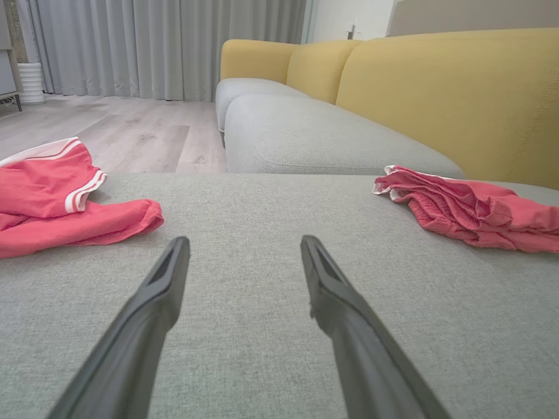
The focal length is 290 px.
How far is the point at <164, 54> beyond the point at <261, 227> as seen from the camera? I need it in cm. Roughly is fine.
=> 290 cm
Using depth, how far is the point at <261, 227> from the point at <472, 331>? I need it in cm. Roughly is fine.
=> 19 cm
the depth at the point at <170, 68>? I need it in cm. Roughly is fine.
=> 328 cm
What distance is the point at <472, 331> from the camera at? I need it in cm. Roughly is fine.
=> 21 cm
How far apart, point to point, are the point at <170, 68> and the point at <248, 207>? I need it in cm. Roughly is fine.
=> 362 cm
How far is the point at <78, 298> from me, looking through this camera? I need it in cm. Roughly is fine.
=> 18 cm
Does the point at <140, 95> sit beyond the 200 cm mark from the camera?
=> Yes
